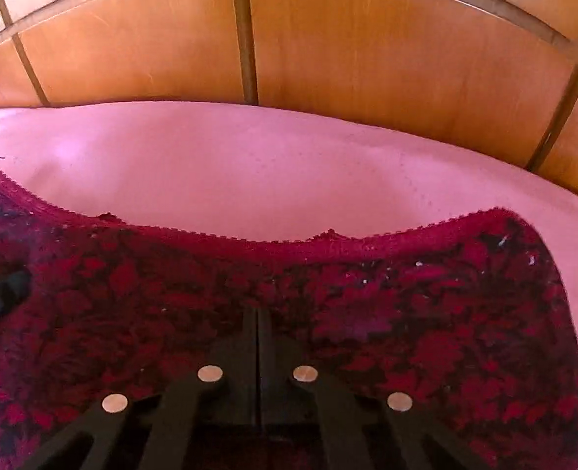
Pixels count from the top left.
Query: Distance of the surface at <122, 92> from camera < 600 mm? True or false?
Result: True
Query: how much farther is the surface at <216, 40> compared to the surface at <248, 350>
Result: 193 mm
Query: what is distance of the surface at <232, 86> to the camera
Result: 339 mm
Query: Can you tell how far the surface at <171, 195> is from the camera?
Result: 239 mm
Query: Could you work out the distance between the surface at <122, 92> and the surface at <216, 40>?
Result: 179 mm
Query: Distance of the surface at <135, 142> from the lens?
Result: 285 mm
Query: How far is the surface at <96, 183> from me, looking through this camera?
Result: 249 mm
